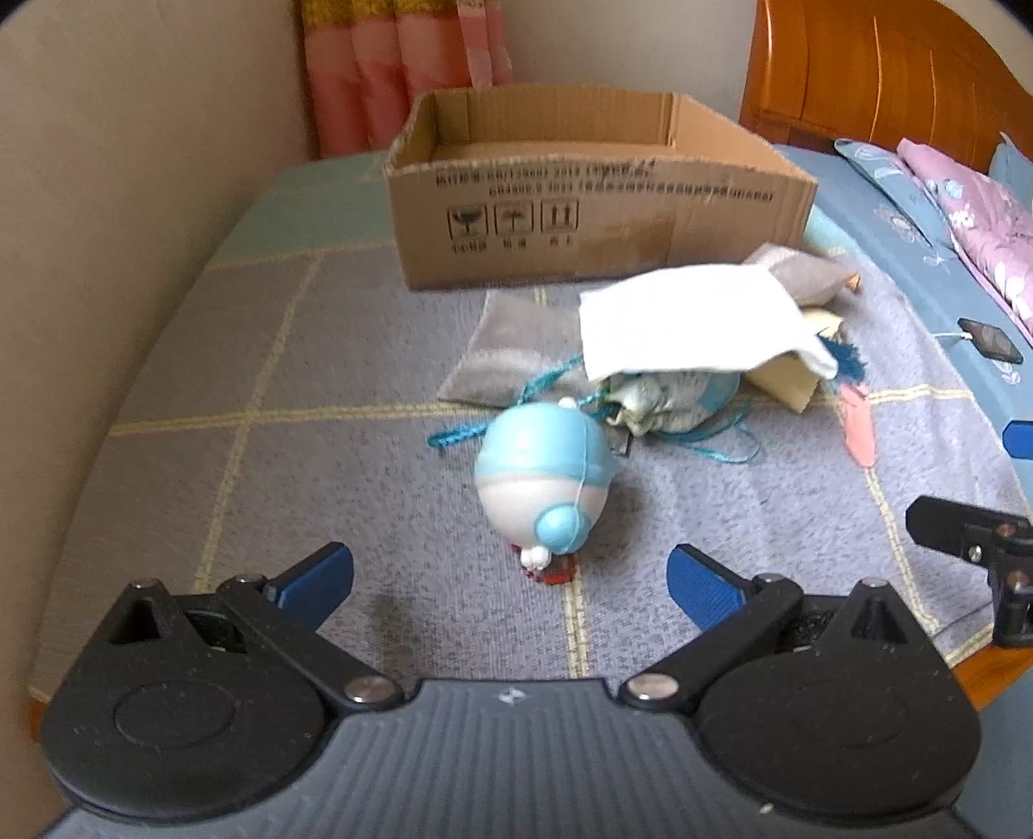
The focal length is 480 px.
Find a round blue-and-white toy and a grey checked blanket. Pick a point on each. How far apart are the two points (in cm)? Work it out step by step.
Round blue-and-white toy: at (542, 481), depth ≈ 14.4 cm
Grey checked blanket: at (290, 361), depth ≈ 23.8 cm
Gap across the image ≈ 13.9 cm
Depth gap = 23.8 - 14.4 = 9.4 cm
Distance = √(gap across the image² + depth gap²) = √(13.9² + 9.4²) = 16.8 cm
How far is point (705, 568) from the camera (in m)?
0.114
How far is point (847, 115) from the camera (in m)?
0.771
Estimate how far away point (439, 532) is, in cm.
17.7
